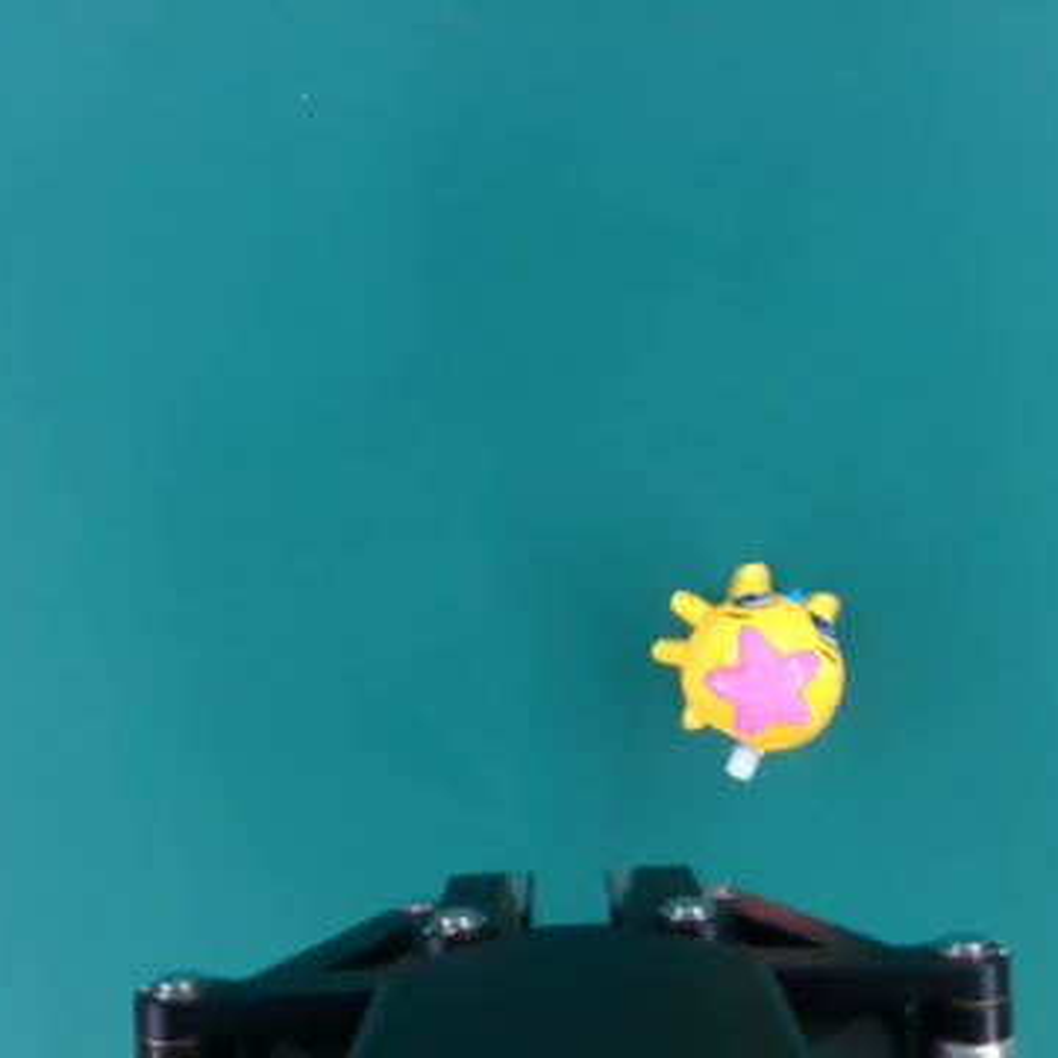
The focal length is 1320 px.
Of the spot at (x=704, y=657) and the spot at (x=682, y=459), the spot at (x=704, y=657) is higher.
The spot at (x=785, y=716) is 3.8 cm above the tabletop.
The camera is 43.7 cm above the tabletop.
